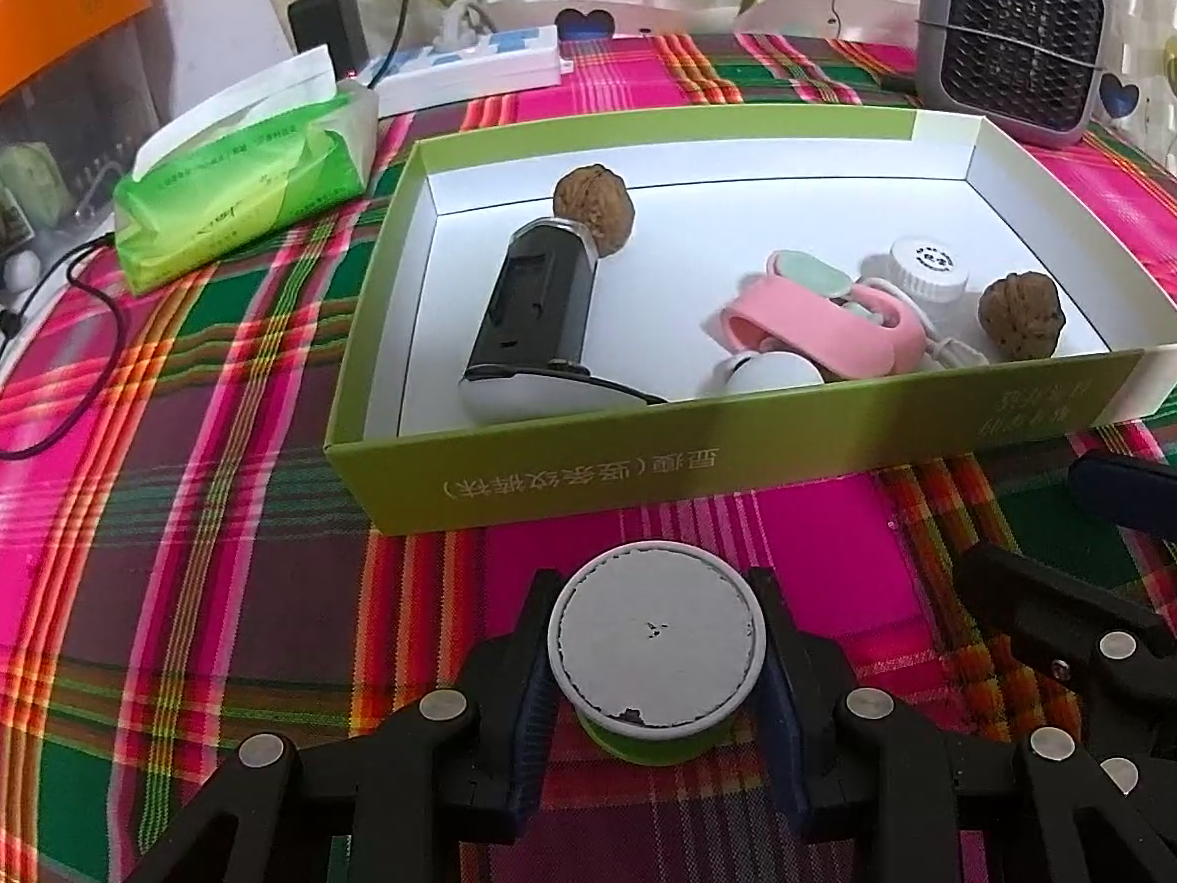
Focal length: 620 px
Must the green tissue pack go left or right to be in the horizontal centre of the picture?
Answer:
right
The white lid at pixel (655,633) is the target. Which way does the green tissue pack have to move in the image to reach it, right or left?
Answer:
right
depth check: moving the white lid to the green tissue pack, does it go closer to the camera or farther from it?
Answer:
farther
